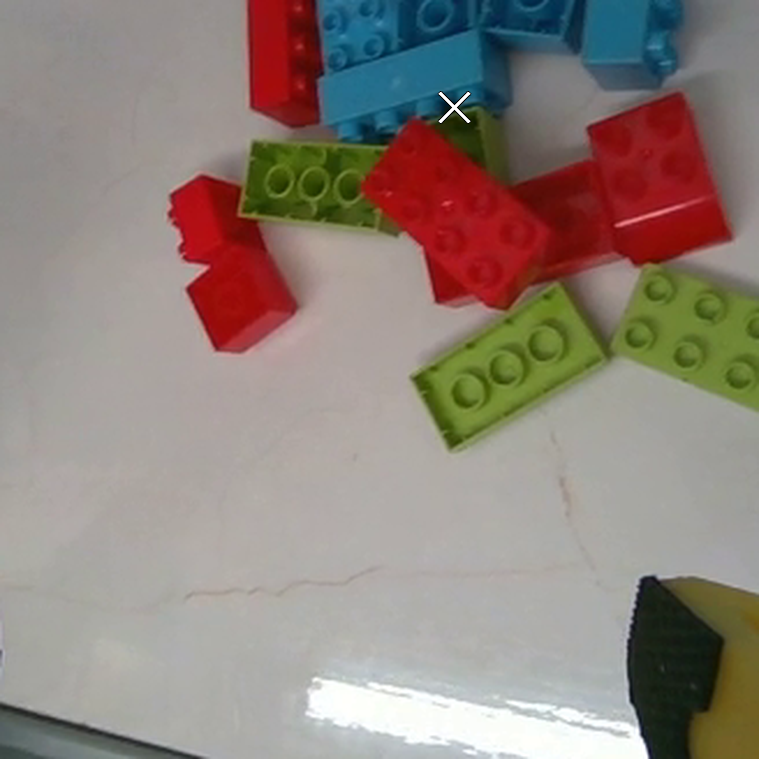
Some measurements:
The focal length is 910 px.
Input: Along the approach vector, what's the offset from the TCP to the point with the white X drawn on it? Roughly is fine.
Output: 0.25 m.
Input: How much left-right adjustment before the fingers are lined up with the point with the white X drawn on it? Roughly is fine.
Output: Right: 0.05 m.
